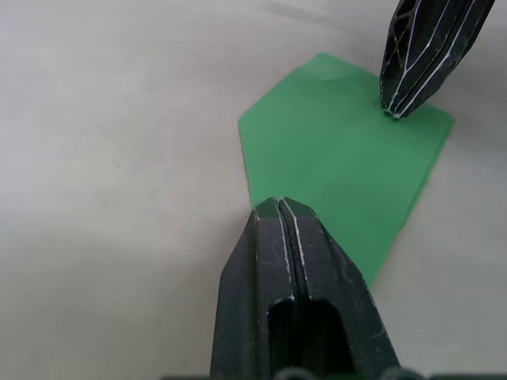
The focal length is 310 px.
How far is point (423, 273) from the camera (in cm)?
10.0
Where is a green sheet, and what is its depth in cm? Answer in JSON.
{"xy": [322, 146], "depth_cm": 12.5}
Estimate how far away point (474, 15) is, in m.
0.128
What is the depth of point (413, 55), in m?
0.131
